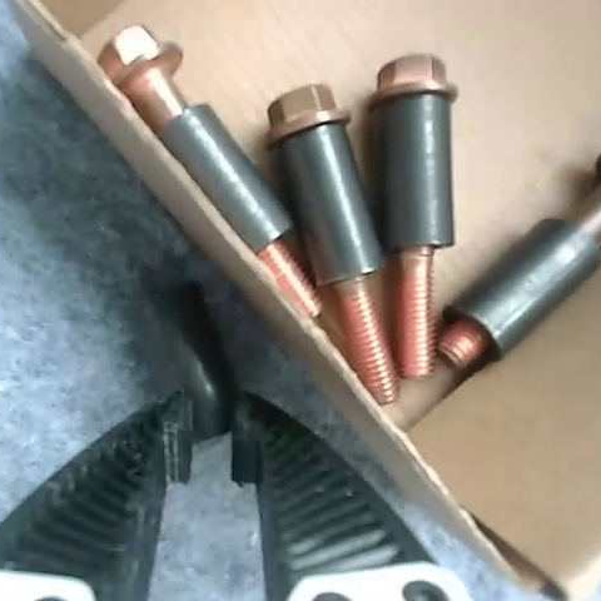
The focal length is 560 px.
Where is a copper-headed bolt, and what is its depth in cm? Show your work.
Location: (415, 125)
Opposite edges: (409, 377), (414, 55)
Span in the image = √((414 - 409)² + (377 - 55)²) = 322 px
Real span ≈ 7.5 cm
Distance = focal length · real span / span in the image = 560 · 7.5 / 322 = 13.0 cm
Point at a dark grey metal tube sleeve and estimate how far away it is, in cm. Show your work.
Location: (197, 138)
Opposite edges: (180, 116), (274, 240)
Span in the image = √((274 - 180)² + (240 - 116)²) = 156 px
Real span ≈ 3.3 cm
Distance = focal length · real span / span in the image = 560 · 3.3 / 156 = 11.8 cm
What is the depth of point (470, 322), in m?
0.132
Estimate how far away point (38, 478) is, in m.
0.132
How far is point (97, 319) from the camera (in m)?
0.135
